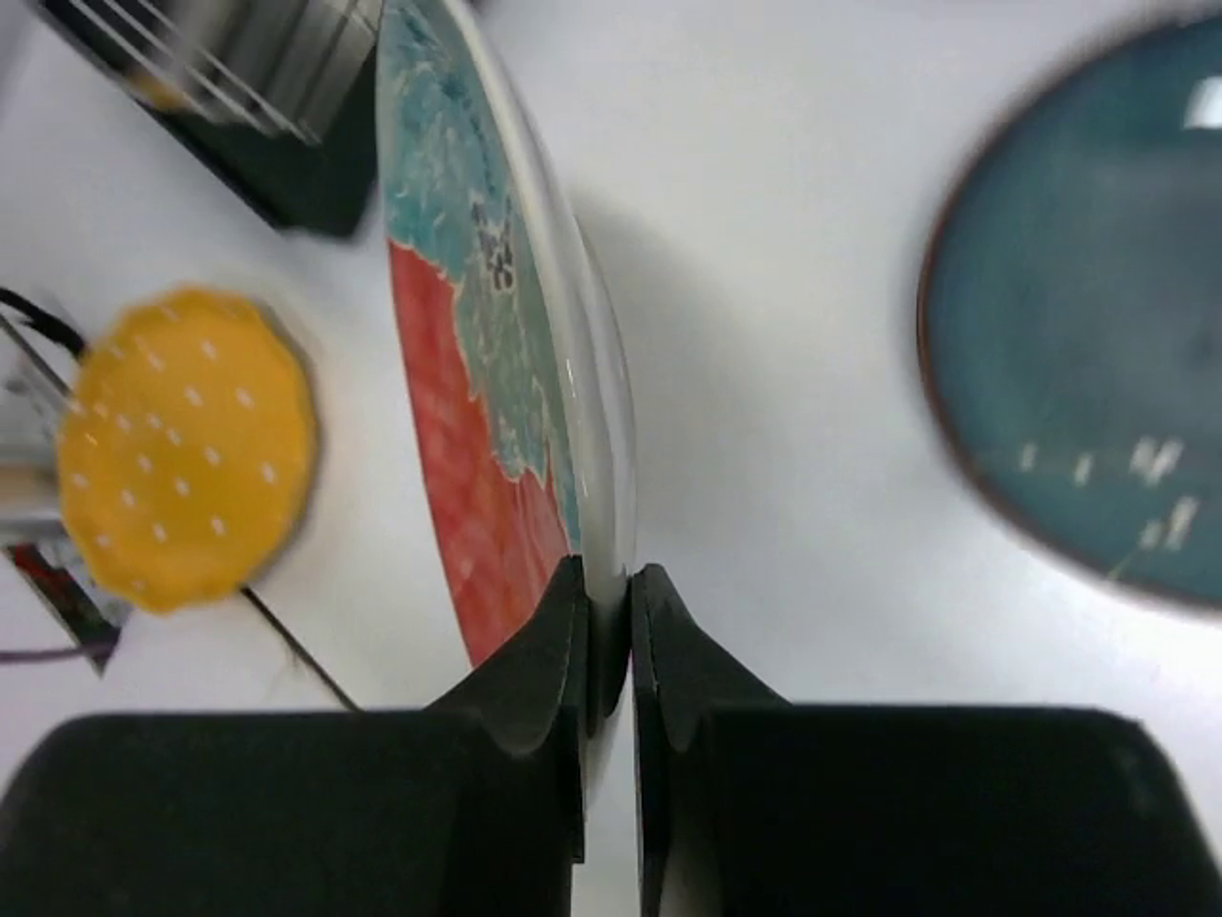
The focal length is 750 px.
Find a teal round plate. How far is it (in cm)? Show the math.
Position in the image: (1072, 316)
Endpoints: (1070, 73), (1070, 554)
Apparent size = 554 - 73 = 481 px
Actual size ≈ 17.5 cm
Depth = focal length · actual size / apparent size = 750 · 17.5 / 481 = 27.3 cm
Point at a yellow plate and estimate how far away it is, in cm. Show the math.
Position in the image: (188, 440)
Endpoints: (138, 602), (237, 296)
Apparent size = √((237 - 138)² + (602 - 296)²) = 322 px
Actual size ≈ 19.5 cm
Depth = focal length · actual size / apparent size = 750 · 19.5 / 322 = 45.4 cm
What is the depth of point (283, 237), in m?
0.450
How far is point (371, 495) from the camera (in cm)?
42.1
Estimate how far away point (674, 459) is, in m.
0.351
